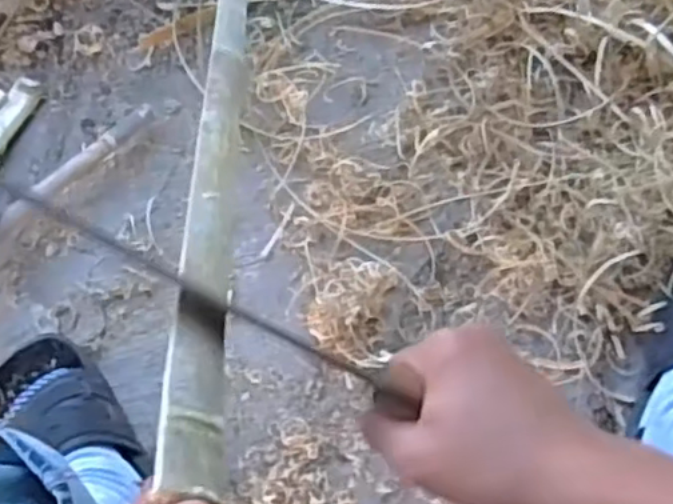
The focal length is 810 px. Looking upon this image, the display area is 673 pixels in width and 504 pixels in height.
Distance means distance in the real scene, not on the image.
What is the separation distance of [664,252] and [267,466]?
42.9cm

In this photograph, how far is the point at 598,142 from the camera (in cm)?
80.8

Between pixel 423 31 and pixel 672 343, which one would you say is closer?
pixel 672 343

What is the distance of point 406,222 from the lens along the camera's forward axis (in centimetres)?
82.9

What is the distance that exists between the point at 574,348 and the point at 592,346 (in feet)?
0.05

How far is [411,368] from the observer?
1.277ft

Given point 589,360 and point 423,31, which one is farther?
point 423,31

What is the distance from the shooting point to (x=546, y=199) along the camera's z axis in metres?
0.82

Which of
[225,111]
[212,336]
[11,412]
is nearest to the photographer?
[212,336]

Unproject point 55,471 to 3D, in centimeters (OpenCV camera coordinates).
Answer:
(-19.9, 15.5, 57.6)

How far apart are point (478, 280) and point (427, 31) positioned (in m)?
0.29

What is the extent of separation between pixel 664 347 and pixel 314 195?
365mm

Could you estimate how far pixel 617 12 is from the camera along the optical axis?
79.5cm

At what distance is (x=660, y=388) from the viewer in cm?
69.2

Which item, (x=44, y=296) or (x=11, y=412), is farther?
(x=44, y=296)

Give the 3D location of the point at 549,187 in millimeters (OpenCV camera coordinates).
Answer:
(210, -64, 807)

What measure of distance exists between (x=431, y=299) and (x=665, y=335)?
0.707ft

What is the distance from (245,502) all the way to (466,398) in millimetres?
433

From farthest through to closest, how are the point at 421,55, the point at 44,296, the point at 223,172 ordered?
the point at 421,55, the point at 44,296, the point at 223,172

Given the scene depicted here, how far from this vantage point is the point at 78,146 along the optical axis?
886 mm

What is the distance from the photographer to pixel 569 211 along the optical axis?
2.619ft

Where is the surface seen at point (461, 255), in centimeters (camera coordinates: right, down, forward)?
(12.6, 0.3, 82.6)

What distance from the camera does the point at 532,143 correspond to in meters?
0.83
